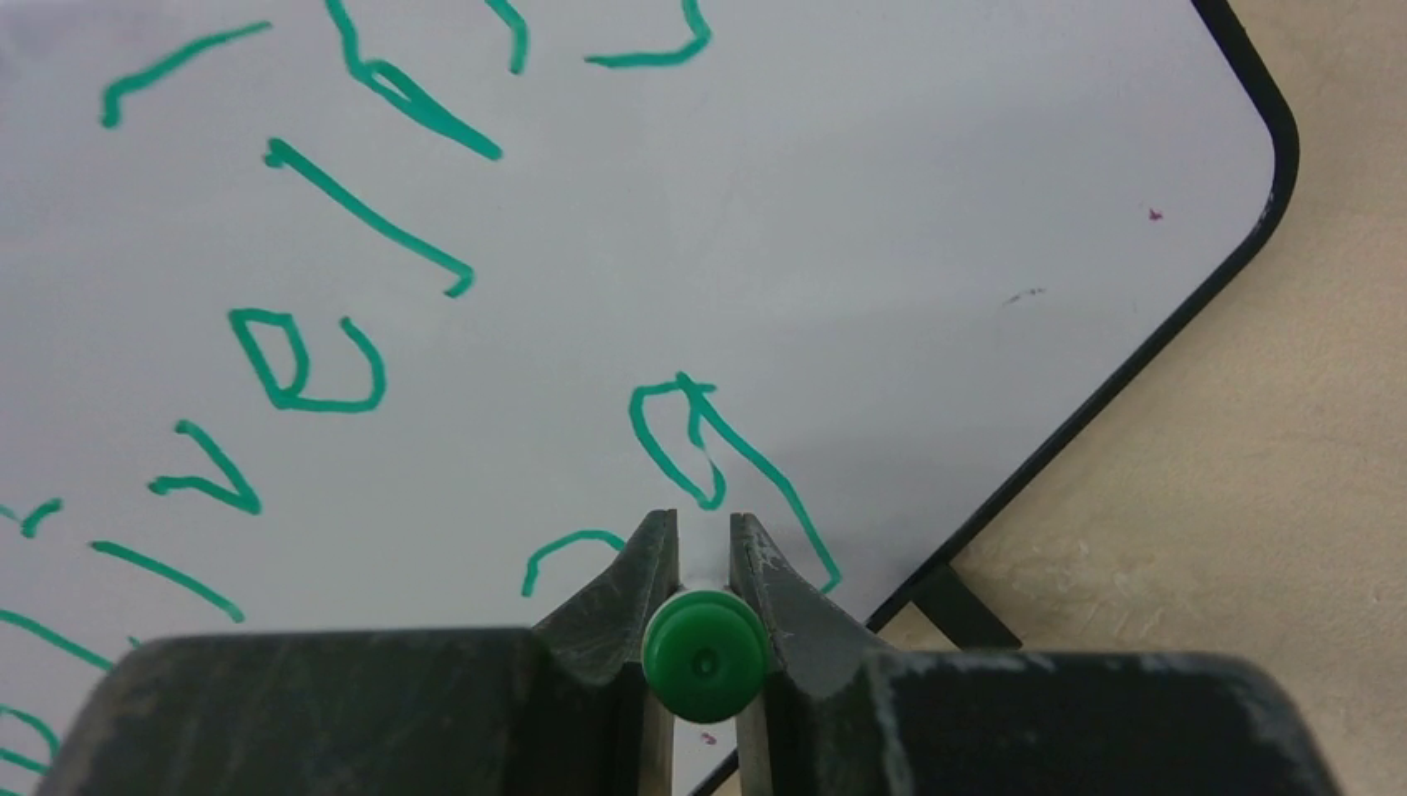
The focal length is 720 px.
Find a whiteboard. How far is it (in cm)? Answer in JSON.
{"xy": [364, 282], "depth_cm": 15.3}
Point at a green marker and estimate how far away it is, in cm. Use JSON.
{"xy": [705, 637], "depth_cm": 7.5}
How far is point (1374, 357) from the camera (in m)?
0.177
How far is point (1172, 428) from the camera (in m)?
0.196
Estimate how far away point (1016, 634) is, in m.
0.203
